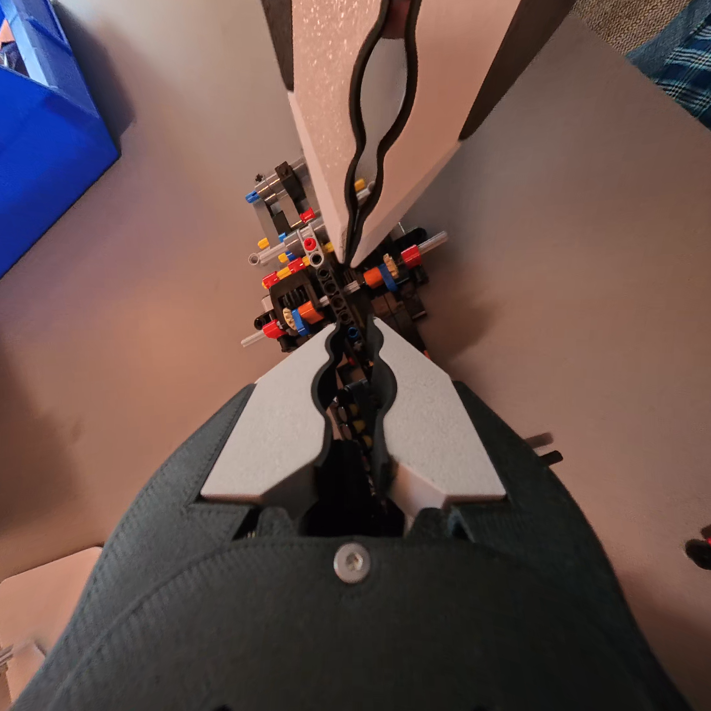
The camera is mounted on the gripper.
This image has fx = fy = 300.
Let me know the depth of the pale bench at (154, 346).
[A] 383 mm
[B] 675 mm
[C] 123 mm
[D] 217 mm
D

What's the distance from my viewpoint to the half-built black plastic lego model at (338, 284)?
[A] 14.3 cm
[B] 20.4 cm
A

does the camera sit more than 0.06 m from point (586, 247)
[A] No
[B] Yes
B

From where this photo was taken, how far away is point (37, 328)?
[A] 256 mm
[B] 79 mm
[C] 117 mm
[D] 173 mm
A

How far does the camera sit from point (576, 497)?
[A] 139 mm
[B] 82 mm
A

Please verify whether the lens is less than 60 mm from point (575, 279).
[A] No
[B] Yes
A

